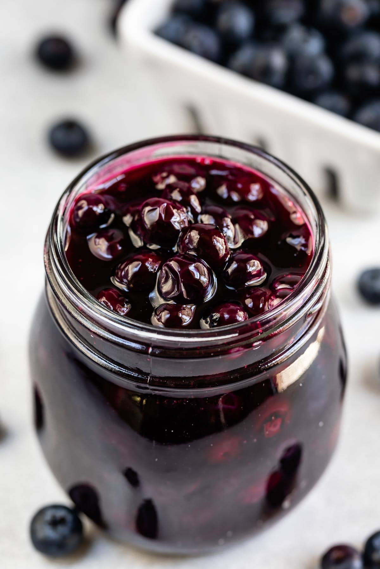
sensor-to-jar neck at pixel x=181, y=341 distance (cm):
27.0
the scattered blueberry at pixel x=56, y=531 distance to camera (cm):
34.7
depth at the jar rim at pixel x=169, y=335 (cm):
26.9
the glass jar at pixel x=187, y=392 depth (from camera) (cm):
28.3
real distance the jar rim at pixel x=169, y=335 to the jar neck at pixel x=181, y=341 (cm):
0.3
